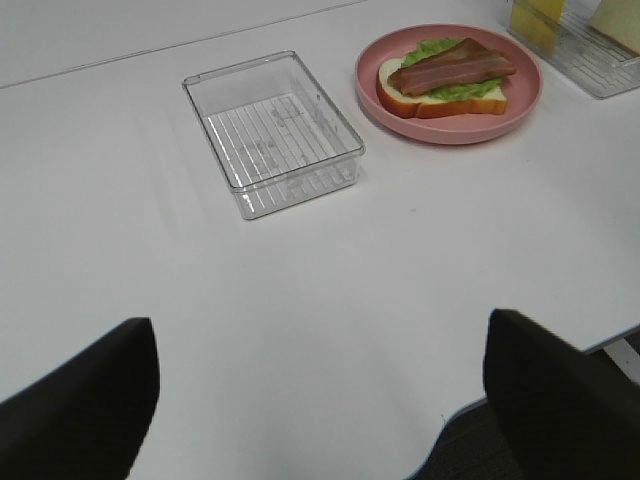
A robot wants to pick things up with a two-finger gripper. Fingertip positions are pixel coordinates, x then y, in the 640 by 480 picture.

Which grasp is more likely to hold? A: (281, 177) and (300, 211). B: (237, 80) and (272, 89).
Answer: A

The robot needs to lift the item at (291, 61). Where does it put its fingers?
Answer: [[311, 135], [356, 122]]

